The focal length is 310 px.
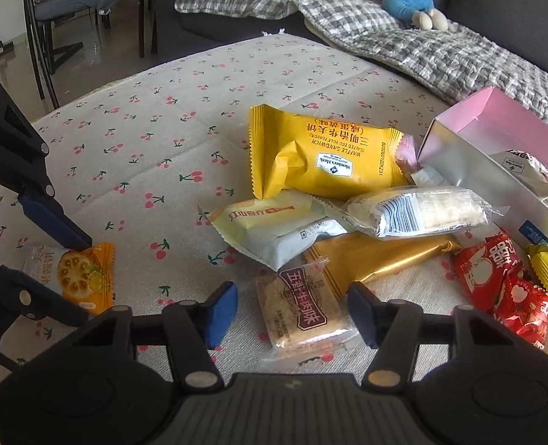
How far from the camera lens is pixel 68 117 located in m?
0.279

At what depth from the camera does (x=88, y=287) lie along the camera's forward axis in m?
0.149

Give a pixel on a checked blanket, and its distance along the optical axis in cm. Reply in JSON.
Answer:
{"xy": [420, 43], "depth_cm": 39.4}

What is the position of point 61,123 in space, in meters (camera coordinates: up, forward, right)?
(0.107, 0.272, -0.237)

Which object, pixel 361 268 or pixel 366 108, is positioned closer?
pixel 361 268

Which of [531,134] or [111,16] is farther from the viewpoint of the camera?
[111,16]

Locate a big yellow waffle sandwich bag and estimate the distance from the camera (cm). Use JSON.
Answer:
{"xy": [324, 157], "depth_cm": 19.1}

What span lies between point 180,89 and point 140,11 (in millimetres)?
1148

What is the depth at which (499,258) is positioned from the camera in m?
0.146

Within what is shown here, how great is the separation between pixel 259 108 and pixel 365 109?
0.524ft

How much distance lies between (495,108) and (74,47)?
6.756 ft

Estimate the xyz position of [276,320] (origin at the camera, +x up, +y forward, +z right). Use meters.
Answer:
(-0.045, 0.137, 0.001)

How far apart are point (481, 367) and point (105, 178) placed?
0.256 meters

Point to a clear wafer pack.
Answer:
(415, 211)

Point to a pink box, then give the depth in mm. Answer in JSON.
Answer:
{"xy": [515, 130], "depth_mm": 295}

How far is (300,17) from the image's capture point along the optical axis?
1.574ft

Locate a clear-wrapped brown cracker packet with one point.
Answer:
[301,311]

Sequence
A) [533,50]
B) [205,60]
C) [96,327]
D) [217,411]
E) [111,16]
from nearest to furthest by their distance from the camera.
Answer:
[217,411], [96,327], [205,60], [533,50], [111,16]

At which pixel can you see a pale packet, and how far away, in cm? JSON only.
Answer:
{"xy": [274, 223], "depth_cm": 17.0}

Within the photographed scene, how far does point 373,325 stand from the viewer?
0.316 feet

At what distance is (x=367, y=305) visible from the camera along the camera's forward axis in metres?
0.103

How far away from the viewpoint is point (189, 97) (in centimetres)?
30.7

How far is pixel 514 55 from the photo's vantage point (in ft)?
1.724
